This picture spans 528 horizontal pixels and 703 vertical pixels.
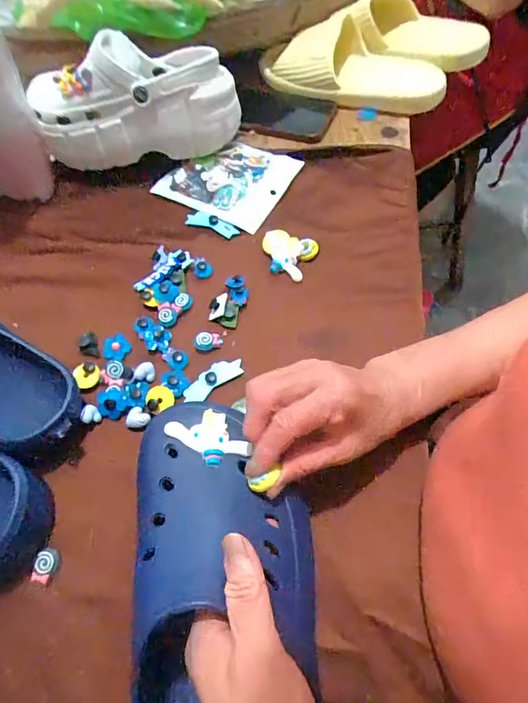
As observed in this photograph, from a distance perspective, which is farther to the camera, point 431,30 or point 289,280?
point 431,30

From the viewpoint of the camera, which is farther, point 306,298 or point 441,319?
point 441,319

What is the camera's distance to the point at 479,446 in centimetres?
25.7

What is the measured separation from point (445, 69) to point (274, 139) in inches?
9.59

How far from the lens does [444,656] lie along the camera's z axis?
10.61 inches

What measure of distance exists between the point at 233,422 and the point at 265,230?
0.245 meters

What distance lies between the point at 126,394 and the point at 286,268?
0.654ft

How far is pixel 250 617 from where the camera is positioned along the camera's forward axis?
0.214m

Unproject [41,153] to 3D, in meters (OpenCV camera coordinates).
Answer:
(-0.260, -0.231, 0.525)

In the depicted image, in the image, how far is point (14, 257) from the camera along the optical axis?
19.33 inches

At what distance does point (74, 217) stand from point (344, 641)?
495 millimetres

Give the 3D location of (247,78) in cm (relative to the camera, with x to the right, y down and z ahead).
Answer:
(-2.2, -37.3, 61.4)

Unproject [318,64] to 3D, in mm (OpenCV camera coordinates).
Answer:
(67, -355, 556)

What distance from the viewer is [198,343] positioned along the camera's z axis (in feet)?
1.367

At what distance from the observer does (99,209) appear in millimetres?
522

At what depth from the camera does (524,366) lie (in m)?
0.235

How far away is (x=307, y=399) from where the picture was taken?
28.1 centimetres

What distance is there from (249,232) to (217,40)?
0.974ft

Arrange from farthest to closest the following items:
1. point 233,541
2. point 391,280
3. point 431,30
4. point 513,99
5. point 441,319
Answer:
point 441,319 → point 513,99 → point 431,30 → point 391,280 → point 233,541

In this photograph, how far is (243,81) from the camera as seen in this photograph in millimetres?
622

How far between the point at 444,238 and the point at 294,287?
799 mm

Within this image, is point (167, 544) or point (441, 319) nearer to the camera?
point (167, 544)

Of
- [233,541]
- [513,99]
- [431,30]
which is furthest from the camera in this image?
[513,99]
